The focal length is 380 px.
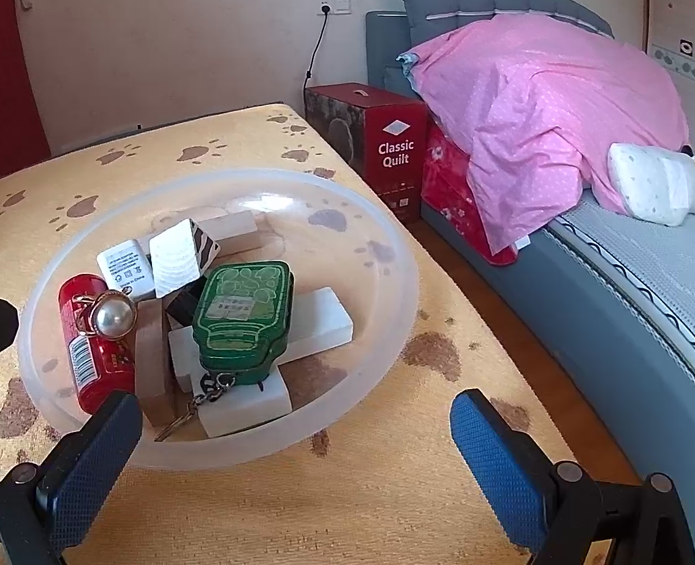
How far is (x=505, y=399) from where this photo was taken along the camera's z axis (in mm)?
170

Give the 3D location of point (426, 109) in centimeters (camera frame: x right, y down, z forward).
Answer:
(31.4, -65.0, 131.5)

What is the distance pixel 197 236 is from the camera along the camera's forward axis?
0.653 ft

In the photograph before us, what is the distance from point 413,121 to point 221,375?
4.470ft

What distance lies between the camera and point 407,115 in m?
1.290

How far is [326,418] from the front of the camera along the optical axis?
0.128 metres

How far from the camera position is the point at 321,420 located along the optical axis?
12.7cm

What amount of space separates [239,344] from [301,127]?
0.378 m

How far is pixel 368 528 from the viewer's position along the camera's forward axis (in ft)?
0.407

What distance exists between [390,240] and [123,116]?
65.32 inches

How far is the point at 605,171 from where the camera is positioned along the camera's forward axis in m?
0.903

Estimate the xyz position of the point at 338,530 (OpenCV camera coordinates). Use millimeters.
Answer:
(-1, 95, 123)

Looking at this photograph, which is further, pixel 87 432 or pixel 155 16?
pixel 155 16

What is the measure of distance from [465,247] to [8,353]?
1.339m

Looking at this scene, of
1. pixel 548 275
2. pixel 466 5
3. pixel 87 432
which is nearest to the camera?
pixel 87 432

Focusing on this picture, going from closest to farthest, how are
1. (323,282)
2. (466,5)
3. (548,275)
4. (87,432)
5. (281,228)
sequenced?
(87,432) < (323,282) < (281,228) < (548,275) < (466,5)

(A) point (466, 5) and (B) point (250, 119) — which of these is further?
(A) point (466, 5)

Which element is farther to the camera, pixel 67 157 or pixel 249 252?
pixel 67 157

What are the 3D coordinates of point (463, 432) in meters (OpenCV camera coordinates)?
(0.036, 0.045, 0.105)

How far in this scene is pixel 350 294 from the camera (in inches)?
8.78

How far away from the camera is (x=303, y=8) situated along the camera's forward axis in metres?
1.350

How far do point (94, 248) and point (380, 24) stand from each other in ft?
5.632

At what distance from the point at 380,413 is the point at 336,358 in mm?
38
